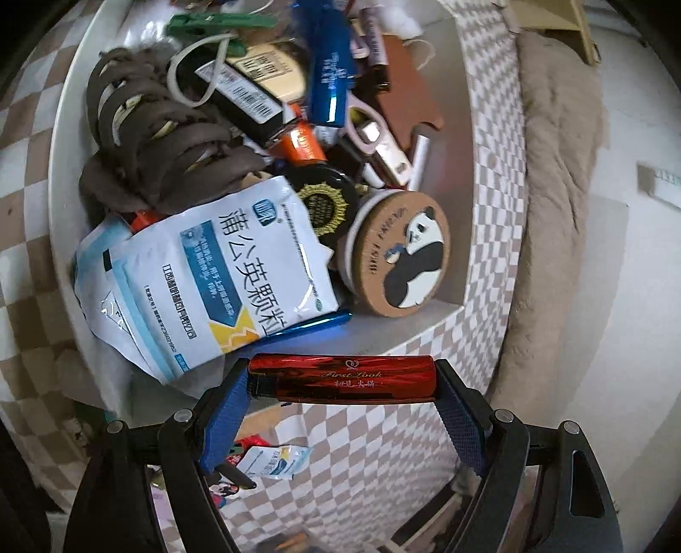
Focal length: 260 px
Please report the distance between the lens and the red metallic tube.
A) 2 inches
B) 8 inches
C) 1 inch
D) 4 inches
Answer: D
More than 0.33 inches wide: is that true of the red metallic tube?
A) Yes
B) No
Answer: A
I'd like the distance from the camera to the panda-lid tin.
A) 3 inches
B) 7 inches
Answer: B
